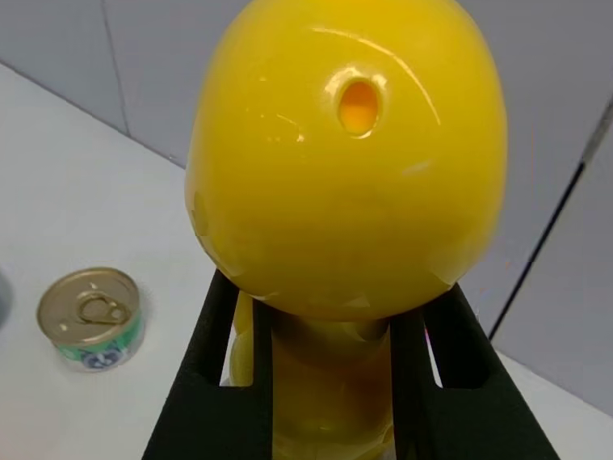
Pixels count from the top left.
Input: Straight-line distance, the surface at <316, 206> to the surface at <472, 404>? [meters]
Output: 0.037 meters.
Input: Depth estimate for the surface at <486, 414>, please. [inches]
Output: 3.0 inches.
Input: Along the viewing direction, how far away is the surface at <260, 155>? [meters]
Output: 0.071 meters.
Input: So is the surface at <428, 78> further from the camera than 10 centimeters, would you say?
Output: No.
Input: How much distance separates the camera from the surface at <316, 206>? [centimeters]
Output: 7.1 centimeters.
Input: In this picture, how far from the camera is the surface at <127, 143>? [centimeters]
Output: 55.2 centimeters.
